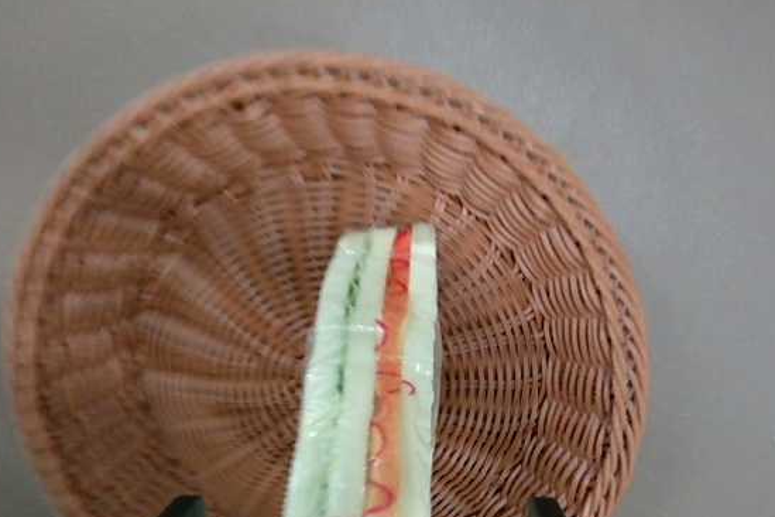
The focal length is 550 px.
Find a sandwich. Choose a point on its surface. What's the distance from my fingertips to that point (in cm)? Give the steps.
Where the fingertips would meet: at (371, 506), depth: about 16.3 cm
Sandwich: at (369, 416), depth: about 19.8 cm
Forward = object depth - fingertip depth = 19.8 - 16.3 = 3.5 cm
Right of the fingertips: about -0.3 cm
Down from the fingertips: about -2.2 cm
Total distance = sqrt(forward^2 + right^2 + down^2) = sqrt(3.5^2 + (-0.3)^2 + (-2.2)^2) = 4.1 cm
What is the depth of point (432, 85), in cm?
21.6
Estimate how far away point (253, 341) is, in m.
0.29
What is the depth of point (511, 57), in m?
0.26
